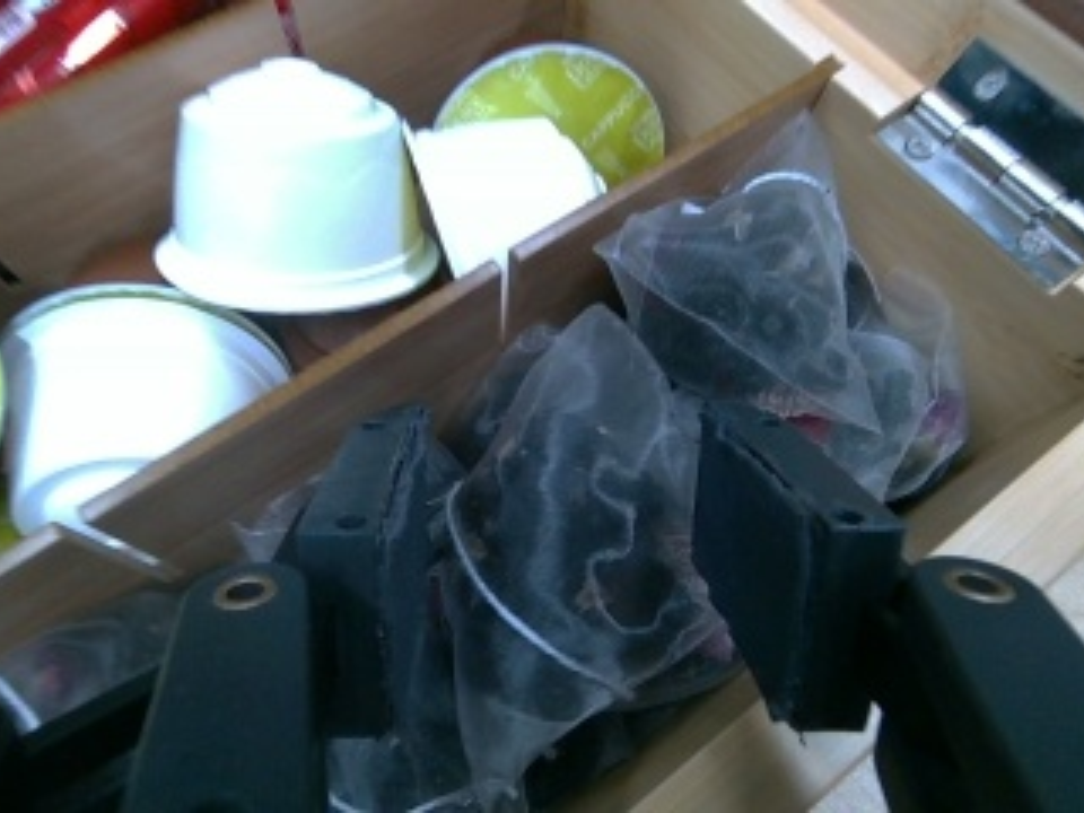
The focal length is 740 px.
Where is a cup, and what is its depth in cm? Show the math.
Position in the image: (299, 238)
Opposite edges: (296, 59), (296, 309)
Apparent span = 309 - 59 = 250 px
True span ≈ 4.4 cm
Distance = focal length · true span / apparent span = 740 · 4.4 / 250 = 13.0 cm
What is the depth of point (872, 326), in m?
0.133
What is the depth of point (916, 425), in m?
0.126
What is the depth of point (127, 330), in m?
0.121
